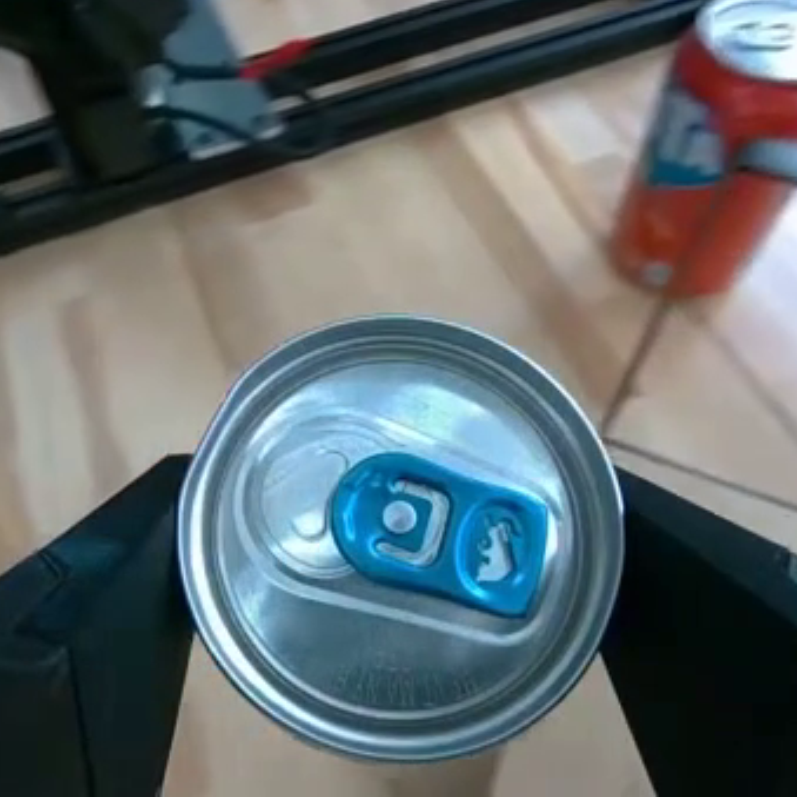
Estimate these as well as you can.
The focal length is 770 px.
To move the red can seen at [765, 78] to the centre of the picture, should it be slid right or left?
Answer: left
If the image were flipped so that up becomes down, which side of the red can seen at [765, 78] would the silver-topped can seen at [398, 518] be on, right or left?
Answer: left
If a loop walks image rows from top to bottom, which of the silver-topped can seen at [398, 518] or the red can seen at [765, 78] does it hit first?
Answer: the red can
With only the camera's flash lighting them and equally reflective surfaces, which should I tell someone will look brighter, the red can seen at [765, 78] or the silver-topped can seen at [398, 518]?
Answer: the silver-topped can
